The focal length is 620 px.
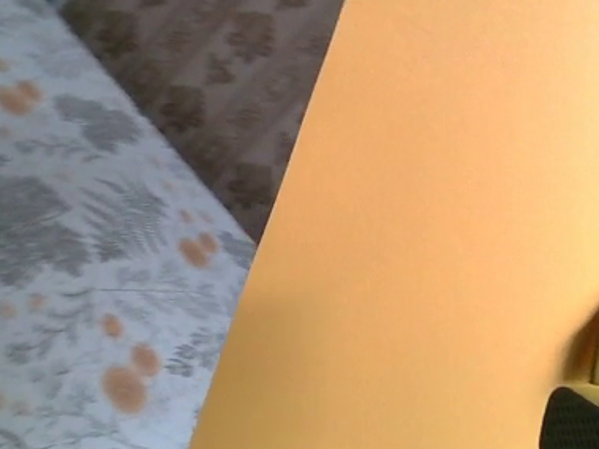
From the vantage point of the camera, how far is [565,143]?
0.14m

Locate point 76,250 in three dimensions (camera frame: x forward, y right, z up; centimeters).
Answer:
(50.7, -18.9, -2.2)

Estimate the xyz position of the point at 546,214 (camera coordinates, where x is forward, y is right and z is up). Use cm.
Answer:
(14.9, 5.6, 0.3)

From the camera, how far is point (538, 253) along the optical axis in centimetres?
15.0

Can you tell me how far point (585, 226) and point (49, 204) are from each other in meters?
0.46

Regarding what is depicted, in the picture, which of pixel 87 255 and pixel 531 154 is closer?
pixel 531 154

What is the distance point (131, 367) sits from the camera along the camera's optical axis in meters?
0.47

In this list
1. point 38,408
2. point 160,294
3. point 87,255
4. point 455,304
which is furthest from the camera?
point 160,294

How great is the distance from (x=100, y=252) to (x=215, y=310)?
0.14m

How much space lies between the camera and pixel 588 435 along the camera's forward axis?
0.09m

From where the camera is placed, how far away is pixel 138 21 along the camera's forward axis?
812 millimetres

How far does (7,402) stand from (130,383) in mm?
107

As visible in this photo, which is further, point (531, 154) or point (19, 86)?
point (19, 86)

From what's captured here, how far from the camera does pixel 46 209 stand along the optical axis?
0.51 metres

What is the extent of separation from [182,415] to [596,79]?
0.42 metres

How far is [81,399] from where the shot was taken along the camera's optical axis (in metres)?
0.41

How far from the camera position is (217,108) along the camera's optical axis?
815 millimetres

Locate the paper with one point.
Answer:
[432,255]
